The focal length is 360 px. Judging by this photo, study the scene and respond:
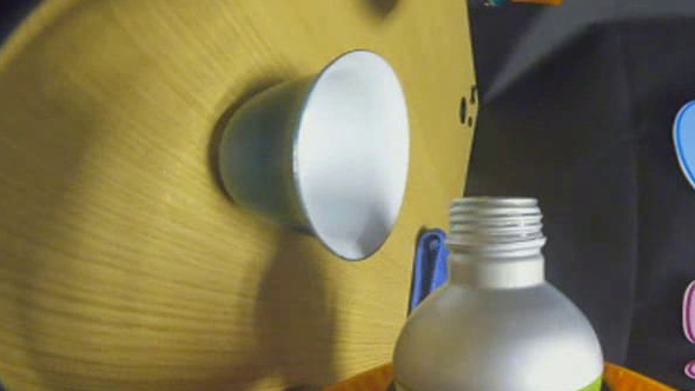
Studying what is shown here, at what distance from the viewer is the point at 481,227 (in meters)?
0.095

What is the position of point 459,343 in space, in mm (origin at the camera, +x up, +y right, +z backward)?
(-45, 28, -85)

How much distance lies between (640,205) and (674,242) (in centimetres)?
7.7

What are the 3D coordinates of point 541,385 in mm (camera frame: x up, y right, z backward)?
(-57, 46, -70)

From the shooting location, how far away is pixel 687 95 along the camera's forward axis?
33.7 cm

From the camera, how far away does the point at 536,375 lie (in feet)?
0.235

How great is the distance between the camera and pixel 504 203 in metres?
0.095

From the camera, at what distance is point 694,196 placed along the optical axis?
0.303 metres

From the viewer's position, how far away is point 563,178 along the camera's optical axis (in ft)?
1.462

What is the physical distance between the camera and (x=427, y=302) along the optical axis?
106mm

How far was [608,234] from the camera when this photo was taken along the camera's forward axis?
1.223 feet

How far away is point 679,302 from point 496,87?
48.8cm

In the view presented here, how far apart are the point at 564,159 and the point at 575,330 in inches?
18.27

